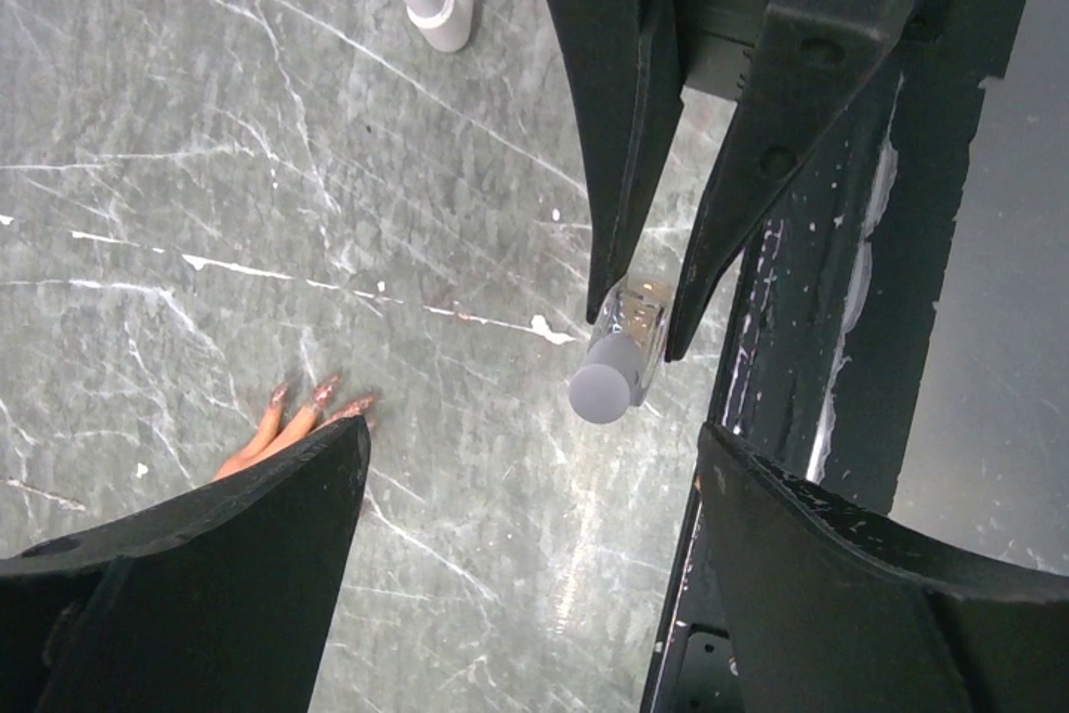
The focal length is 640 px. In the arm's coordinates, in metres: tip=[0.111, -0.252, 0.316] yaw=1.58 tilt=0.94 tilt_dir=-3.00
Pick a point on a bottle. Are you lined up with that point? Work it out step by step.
Bottle: at (610, 379)
Spot straight below the gripper: (627, 406)
Gap right in the picture ≈ 0.016 m, after correcting for the viewing angle (in raw pixels, the point is left of the landing spot)
Gap up in the picture ≈ 0.013 m
Picture right, in the arm's axes = (cos(yaw), sin(yaw)) = (cos(1.58), sin(1.58)) = (-0.009, 1.000)
Picture up, in the arm's axes = (-sin(yaw), cos(yaw)) = (-1.000, -0.009)
Move = gap right * picture right + gap up * picture up = 0.016 * (-0.009, 1.000) + 0.013 * (-1.000, -0.009) = (-0.013, 0.016) m
Target = tip + move = (0.111, -0.252) + (-0.013, 0.016) = (0.098, -0.236) m
Length of the move = sqrt((-0.013)^2 + 0.016^2) = 0.021 m
Lined up (within 0.02 m)? 0.021 >= 0.02, so no
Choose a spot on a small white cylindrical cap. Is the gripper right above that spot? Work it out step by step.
Small white cylindrical cap: at (449, 37)
Spot straight below the gripper: (627, 406)
Gap right in the picture ≈ -0.125 m
Gap up in the picture ≈ 0.257 m
Picture right, in the arm's axes = (cos(yaw), sin(yaw)) = (cos(1.58), sin(1.58)) = (-0.009, 1.000)
Picture up, in the arm's axes = (-sin(yaw), cos(yaw)) = (-1.000, -0.009)
Move = gap right * picture right + gap up * picture up = -0.125 * (-0.009, 1.000) + 0.257 * (-1.000, -0.009) = (-0.256, -0.127) m
Target = tip + move = (0.111, -0.252) + (-0.256, -0.127) = (-0.145, -0.379) m
Length of the move = sqrt((-0.256)^2 + (-0.127)^2) = 0.286 m
Lined up (within 0.02 m)? 0.286 >= 0.02, so no
